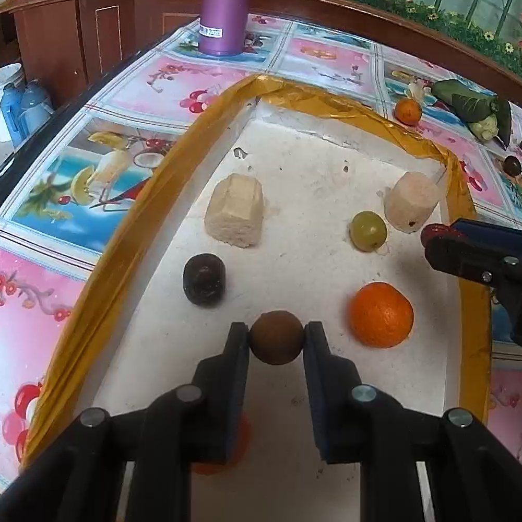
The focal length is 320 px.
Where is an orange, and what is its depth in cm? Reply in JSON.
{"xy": [380, 315], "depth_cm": 14.7}
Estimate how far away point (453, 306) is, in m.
0.182
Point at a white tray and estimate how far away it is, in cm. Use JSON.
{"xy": [321, 181], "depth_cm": 23.5}
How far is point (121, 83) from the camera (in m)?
0.277
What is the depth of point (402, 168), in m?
0.259
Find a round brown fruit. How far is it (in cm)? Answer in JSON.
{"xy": [277, 336], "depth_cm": 11.2}
